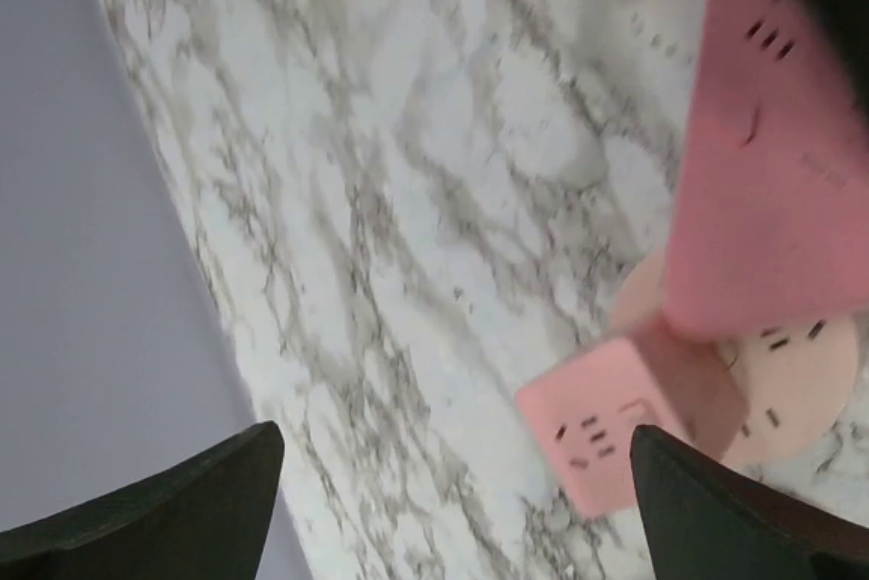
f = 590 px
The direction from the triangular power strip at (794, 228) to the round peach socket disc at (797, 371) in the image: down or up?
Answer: Down.
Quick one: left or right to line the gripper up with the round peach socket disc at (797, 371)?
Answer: Right.
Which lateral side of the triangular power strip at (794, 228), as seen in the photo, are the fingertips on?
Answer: Left.
